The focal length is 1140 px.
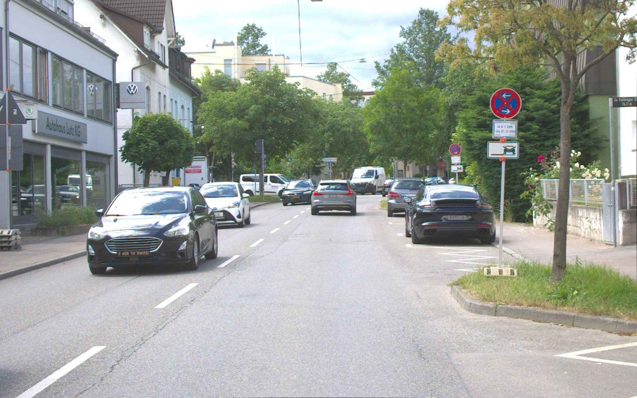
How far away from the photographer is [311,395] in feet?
25.7

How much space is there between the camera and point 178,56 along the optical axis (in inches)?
2644

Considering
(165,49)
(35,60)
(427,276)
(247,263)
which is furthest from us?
(165,49)

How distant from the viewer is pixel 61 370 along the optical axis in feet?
28.6

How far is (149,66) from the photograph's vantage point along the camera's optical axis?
58531 mm

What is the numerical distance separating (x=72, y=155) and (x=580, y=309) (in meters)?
40.9

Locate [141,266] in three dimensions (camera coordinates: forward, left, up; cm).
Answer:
(1955, 301, -122)

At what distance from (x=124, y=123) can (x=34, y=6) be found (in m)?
14.2

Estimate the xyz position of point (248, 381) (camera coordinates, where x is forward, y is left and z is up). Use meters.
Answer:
(8.31, 0.49, -1.36)

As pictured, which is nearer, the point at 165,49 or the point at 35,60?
the point at 35,60

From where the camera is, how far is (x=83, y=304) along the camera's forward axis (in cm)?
1358

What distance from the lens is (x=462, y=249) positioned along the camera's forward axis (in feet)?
79.7

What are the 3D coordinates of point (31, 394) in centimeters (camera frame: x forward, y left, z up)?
(782, 196, -137)

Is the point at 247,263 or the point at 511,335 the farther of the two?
the point at 247,263

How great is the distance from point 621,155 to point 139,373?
30.7 meters

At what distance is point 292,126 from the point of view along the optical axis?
79152 millimetres

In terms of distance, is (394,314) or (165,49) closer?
(394,314)

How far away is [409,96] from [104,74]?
16.1 metres

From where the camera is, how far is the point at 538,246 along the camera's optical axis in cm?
2416

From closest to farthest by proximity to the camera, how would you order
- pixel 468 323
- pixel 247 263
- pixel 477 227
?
pixel 468 323, pixel 247 263, pixel 477 227

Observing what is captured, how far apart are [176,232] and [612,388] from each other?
11.5 m

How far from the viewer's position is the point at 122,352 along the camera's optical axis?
971cm

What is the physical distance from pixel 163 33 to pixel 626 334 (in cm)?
5429
